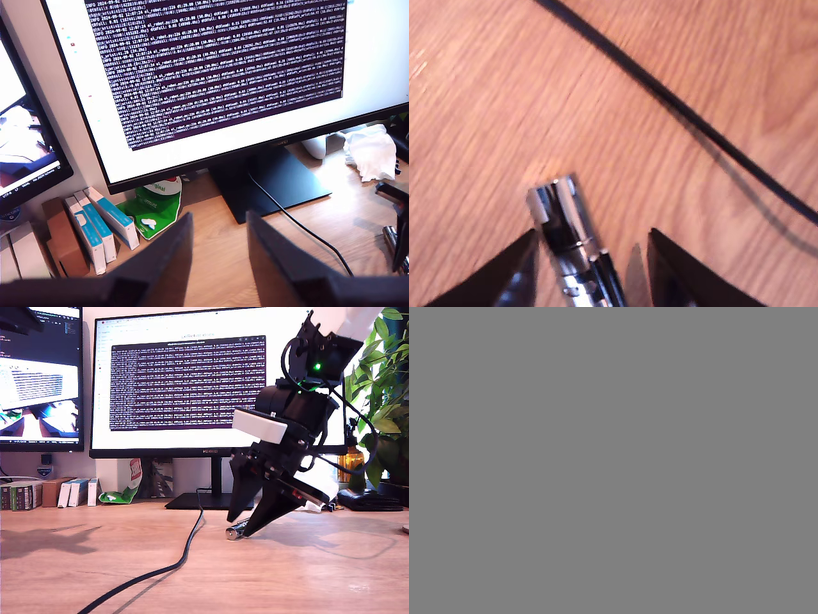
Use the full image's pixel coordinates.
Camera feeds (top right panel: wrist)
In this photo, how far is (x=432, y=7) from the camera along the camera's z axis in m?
0.136

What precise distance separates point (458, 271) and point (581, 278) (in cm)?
3.9

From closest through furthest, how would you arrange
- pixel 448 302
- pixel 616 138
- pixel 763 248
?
pixel 448 302 → pixel 616 138 → pixel 763 248

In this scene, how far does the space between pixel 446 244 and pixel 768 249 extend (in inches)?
4.93

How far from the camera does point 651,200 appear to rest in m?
0.158

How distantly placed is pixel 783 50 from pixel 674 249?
4.66 inches

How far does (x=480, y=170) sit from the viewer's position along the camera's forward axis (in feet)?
0.445

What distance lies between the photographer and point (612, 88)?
0.515ft

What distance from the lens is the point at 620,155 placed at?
0.155 m

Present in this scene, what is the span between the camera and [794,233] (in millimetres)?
182

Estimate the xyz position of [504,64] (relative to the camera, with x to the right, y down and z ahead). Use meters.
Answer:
(-0.038, -0.031, 0.142)

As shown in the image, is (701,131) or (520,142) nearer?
(520,142)

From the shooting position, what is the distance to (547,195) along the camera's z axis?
0.134m

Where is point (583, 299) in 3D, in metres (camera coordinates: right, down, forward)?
(-0.009, 0.046, 0.132)

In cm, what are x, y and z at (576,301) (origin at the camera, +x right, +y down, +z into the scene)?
(-1.2, 4.7, 13.3)

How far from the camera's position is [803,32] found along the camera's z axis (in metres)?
0.195

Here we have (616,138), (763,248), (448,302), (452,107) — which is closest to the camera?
(448,302)

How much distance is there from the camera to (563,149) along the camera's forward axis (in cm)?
14.7

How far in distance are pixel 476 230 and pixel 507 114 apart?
1.57 inches

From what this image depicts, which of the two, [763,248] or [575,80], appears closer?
[575,80]

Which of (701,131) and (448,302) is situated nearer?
(448,302)

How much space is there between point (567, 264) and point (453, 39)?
0.083 m

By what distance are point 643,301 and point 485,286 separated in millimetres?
77
